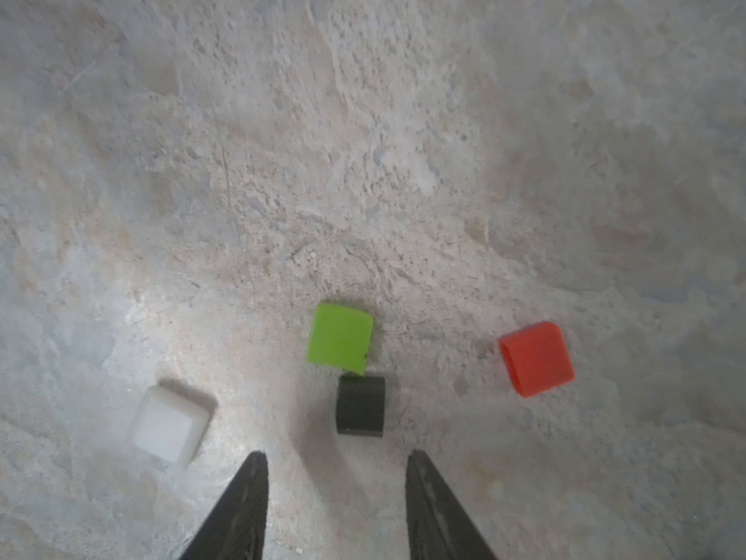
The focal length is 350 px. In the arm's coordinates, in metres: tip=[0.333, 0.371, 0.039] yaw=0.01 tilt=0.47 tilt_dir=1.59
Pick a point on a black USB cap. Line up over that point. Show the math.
Black USB cap: pixel (360, 404)
Going straight down, the gripper lands at: (337, 433)
Gap right in the picture ≈ 0.007 m
Gap up in the picture ≈ 0.013 m
Picture right, in the arm's axes = (cos(yaw), sin(yaw)) = (cos(0.01), sin(0.01)) = (1.000, 0.010)
Picture up, in the arm's axes = (-sin(yaw), cos(yaw)) = (-0.010, 1.000)
Move = gap right * picture right + gap up * picture up = 0.007 * (1.000, 0.010) + 0.013 * (-0.010, 1.000) = (0.007, 0.013) m
Target = tip + move = (0.333, 0.371) + (0.007, 0.013) = (0.340, 0.384) m
Distance to move = sqrt(0.007^2 + 0.013^2) = 0.015 m
Already lined up (within 0.02 m)? 0.015 < 0.02, so yes
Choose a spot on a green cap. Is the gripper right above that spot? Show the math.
Green cap: pixel (341, 338)
Going straight down, the gripper lands at: (337, 433)
Gap right in the picture ≈ 0.001 m
Gap up in the picture ≈ 0.031 m
Picture right, in the arm's axes = (cos(yaw), sin(yaw)) = (cos(0.01), sin(0.01)) = (1.000, 0.010)
Picture up, in the arm's axes = (-sin(yaw), cos(yaw)) = (-0.010, 1.000)
Move = gap right * picture right + gap up * picture up = 0.001 * (1.000, 0.010) + 0.031 * (-0.010, 1.000) = (0.001, 0.031) m
Target = tip + move = (0.333, 0.371) + (0.001, 0.031) = (0.334, 0.402) m
Distance to move = sqrt(0.001^2 + 0.031^2) = 0.031 m
Lined up (within 0.02 m)? 0.031 >= 0.02, so no
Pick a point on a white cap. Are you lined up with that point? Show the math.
White cap: pixel (170, 431)
Going straight down, the gripper lands at: (337, 433)
Gap right in the picture ≈ -0.054 m
Gap up in the picture ≈ 0.002 m
Picture right, in the arm's axes = (cos(yaw), sin(yaw)) = (cos(0.01), sin(0.01)) = (1.000, 0.010)
Picture up, in the arm's axes = (-sin(yaw), cos(yaw)) = (-0.010, 1.000)
Move = gap right * picture right + gap up * picture up = -0.054 * (1.000, 0.010) + 0.002 * (-0.010, 1.000) = (-0.054, 0.001) m
Target = tip + move = (0.333, 0.371) + (-0.054, 0.001) = (0.279, 0.372) m
Distance to move = sqrt((-0.054)^2 + 0.001^2) = 0.054 m
Lined up (within 0.02 m)? 0.054 >= 0.02, so no
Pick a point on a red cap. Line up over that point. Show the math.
Red cap: pixel (536, 357)
Going straight down, the gripper lands at: (337, 433)
Gap right in the picture ≈ 0.059 m
Gap up in the picture ≈ 0.026 m
Picture right, in the arm's axes = (cos(yaw), sin(yaw)) = (cos(0.01), sin(0.01)) = (1.000, 0.010)
Picture up, in the arm's axes = (-sin(yaw), cos(yaw)) = (-0.010, 1.000)
Move = gap right * picture right + gap up * picture up = 0.059 * (1.000, 0.010) + 0.026 * (-0.010, 1.000) = (0.059, 0.027) m
Target = tip + move = (0.333, 0.371) + (0.059, 0.027) = (0.392, 0.398) m
Distance to move = sqrt(0.059^2 + 0.027^2) = 0.065 m
Already lined up (within 0.02 m)? 0.065 >= 0.02, so no
